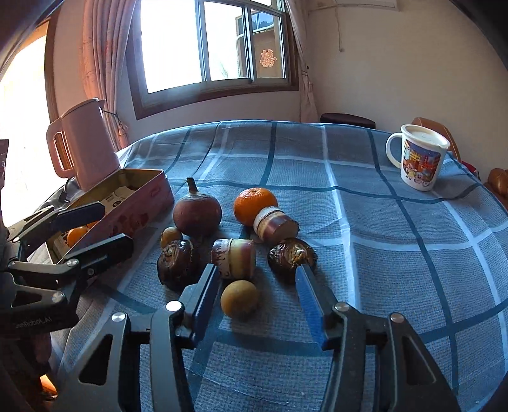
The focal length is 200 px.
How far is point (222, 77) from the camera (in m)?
1.321
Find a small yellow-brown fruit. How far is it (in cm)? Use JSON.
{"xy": [239, 297], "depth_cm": 12.3}
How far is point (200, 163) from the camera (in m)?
0.359
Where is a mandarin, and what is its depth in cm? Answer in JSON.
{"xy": [255, 205], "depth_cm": 19.3}
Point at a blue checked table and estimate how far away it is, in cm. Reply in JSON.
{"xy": [365, 222], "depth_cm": 19.8}
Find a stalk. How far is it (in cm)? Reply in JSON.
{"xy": [192, 185], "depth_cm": 19.6}
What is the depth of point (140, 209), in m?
0.214
